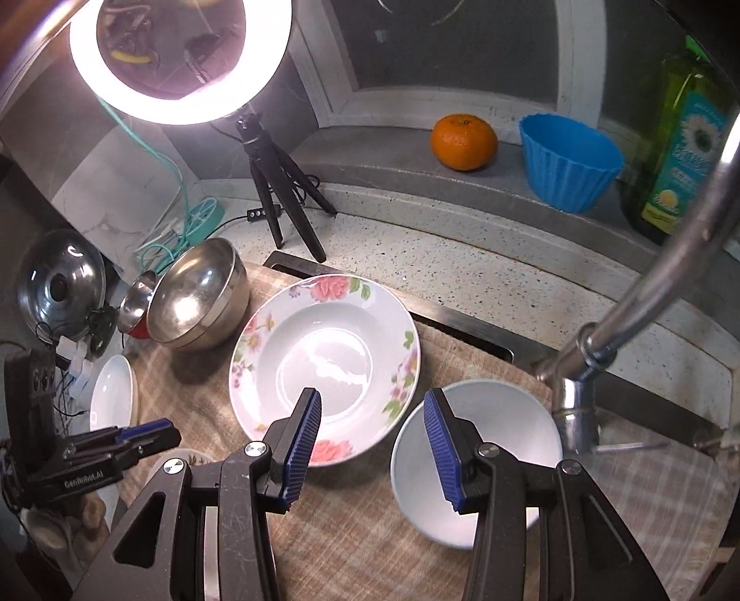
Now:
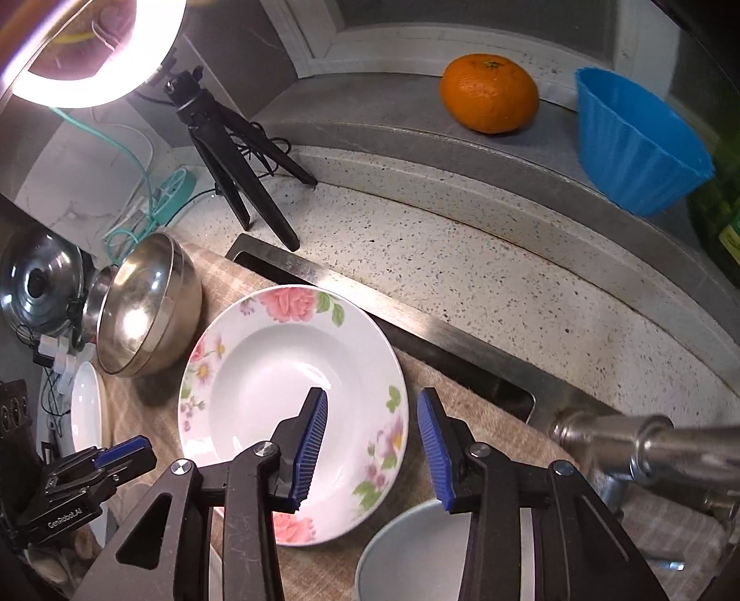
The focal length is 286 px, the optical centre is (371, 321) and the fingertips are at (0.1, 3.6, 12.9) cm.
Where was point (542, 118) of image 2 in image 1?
[502, 155]
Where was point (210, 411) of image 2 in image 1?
[257, 372]
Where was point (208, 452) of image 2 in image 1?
[254, 403]
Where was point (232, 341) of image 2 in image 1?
[280, 318]
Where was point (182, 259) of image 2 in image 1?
[238, 258]
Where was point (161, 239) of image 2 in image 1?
[219, 242]
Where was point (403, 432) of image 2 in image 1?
[418, 358]
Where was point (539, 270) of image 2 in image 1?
[508, 266]
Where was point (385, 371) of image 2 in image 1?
[403, 324]
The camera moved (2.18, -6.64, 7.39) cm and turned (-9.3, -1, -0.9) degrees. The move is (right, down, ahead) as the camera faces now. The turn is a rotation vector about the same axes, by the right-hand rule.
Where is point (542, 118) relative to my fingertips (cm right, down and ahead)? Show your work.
Match in image 1: (502, 155)
Lens distortion: too large to triangulate
Depth ≈ 16.4 cm
Right of the camera ≈ 14.5 cm
Down from the camera ≈ -17.3 cm
Offset = (right, down, depth) - fingertips = (14.5, -17.3, 16.4) - (0.1, 3.6, 12.9) = (14.4, -20.9, 3.5) cm
Between the fingers? no
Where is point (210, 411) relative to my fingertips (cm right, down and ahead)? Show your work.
Match in image 1: (257, 372)
Lens distortion: too large to triangulate
Depth ≈ 19.5 cm
Right of the camera ≈ -12.9 cm
Down from the camera ≈ 7.2 cm
Offset = (right, down, depth) - fingertips = (-12.9, 7.2, 19.5) - (0.1, 3.6, 12.9) = (-13.0, 3.6, 6.6) cm
Between the fingers? no
